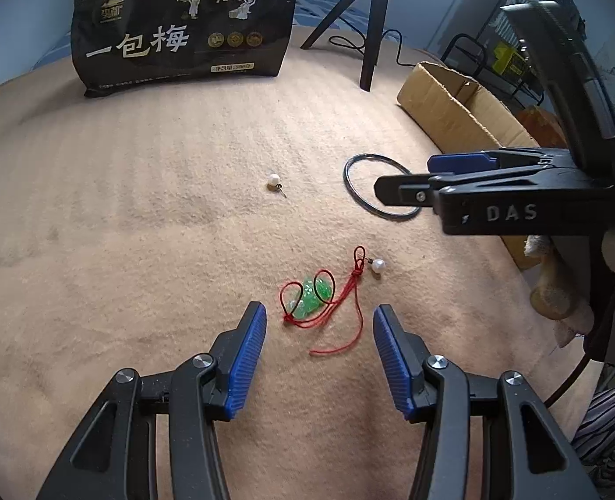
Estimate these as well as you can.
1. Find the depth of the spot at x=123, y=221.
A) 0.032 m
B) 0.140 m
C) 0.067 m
B
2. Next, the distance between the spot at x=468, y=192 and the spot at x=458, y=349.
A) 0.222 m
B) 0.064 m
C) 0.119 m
C
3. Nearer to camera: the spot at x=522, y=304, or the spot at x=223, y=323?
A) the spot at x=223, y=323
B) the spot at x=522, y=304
A
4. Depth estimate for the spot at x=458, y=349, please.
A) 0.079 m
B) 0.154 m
B
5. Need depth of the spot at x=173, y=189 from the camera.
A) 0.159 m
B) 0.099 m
A
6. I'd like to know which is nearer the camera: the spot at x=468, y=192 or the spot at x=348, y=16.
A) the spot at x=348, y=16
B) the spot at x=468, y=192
B
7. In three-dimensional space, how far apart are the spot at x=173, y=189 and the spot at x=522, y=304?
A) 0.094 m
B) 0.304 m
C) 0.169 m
B
